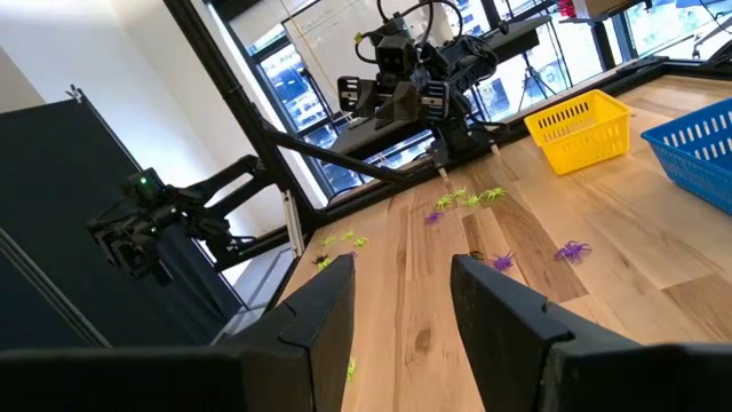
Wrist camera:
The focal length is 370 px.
How far are the spot at [154, 69] and the spot at [599, 38] from each other in centimeters?
298 cm
Need to know if the spot at [154, 69] is further from the camera than the spot at [316, 332]. (Y/N)
Y
Compute the depth of the spot at [542, 207] in camera coordinates. Measure in centimeters.
47 cm
Give me the difference in range between the spot at [110, 68] and the spot at [6, 132], the first being farther. Measure in centimeters.
59 cm
Say which is nearer to the lens: the spot at [53, 196] or the spot at [599, 38].
The spot at [53, 196]
